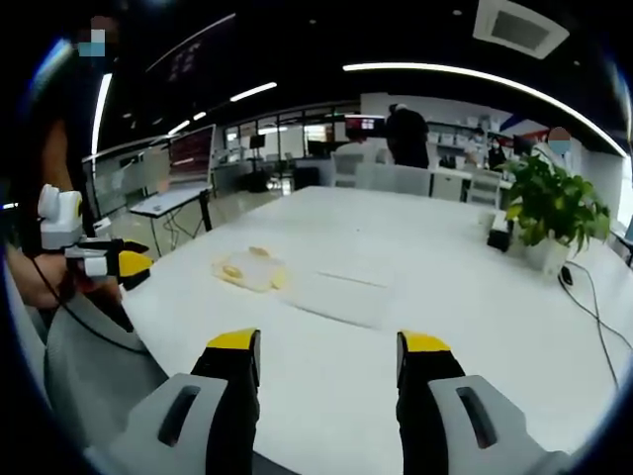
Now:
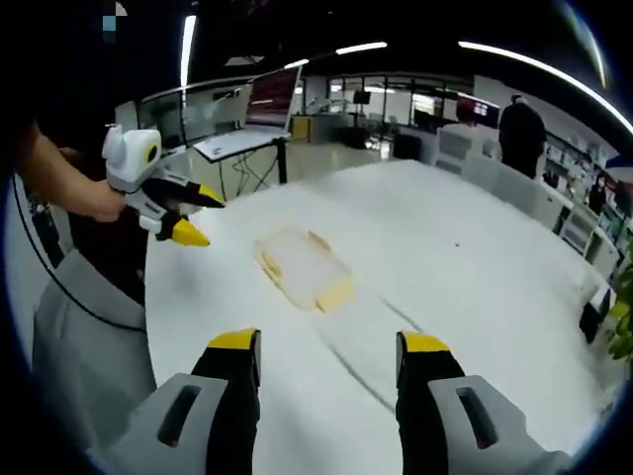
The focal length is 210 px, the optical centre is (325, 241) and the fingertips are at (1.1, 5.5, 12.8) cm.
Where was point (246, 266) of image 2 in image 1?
[209, 281]
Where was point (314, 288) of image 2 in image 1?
[267, 277]
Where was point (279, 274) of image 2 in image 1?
[240, 276]
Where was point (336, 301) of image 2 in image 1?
[285, 280]
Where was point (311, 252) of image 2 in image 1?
[257, 258]
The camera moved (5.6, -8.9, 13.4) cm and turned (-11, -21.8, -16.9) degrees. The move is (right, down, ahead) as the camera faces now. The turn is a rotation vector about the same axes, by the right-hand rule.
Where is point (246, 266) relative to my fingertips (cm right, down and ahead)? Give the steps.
Same point in image 1: (209, 281)
Lens distortion: too large to triangulate
Estimated depth: about 33.8 cm
Right of the camera: about -13.3 cm
Down from the camera: about 4.4 cm
From the fingertips = (right, down, depth) - fingertips = (-13.3, 4.4, 33.8) - (1.1, 5.5, 12.8) = (-14.4, -1.1, 21.0) cm
Between the fingers? no
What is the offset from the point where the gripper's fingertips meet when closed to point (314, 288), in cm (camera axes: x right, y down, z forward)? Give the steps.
Same point in image 1: (267, 277)
Lens distortion: small
Without the rotation = (267, 277) rotated by (11, 21.8, 16.9) degrees = (346, 230)
Parallax in y = 230 - 288 = -58 px
Pixels from centre = 230 - 241 = -11 px
Depth = (focal length * move down - pixels from centre * move ahead) / parallax = (210 * (-8.9) - (-11) * 13.4) / (-58) = (-1869 - (-147.4)) / (-58) = -1721.6 / (-58) = 29.7 cm
Right of the camera: about -1.6 cm
Down from the camera: about 6.8 cm
From the fingertips = (right, down, depth) - fingertips = (-1.6, 6.8, 29.7) - (1.1, 5.5, 12.8) = (-2.7, 1.3, 16.9) cm
Between the fingers? no
